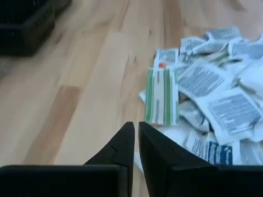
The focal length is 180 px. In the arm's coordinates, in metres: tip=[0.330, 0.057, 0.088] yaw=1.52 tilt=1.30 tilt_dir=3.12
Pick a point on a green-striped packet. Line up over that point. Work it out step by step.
Green-striped packet: pixel (161, 96)
Spot straight below the gripper: (140, 179)
Gap right in the picture ≈ 0.031 m
Gap up in the picture ≈ 0.080 m
Picture right, in the arm's axes = (cos(yaw), sin(yaw)) = (cos(1.52), sin(1.52)) = (0.051, 0.999)
Picture up, in the arm's axes = (-sin(yaw), cos(yaw)) = (-0.999, 0.051)
Move = gap right × picture right + gap up × picture up = 0.031 × (0.051, 0.999) + 0.080 × (-0.999, 0.051) = (-0.078, 0.035) m
Goal = tip + move = (0.330, 0.057) + (-0.078, 0.035) = (0.252, 0.092) m
Length of the move = √((-0.078)² + 0.035²) = 0.085 m
Lined up to begin with (within 0.02 m)? 0.085 ≥ 0.02, so no
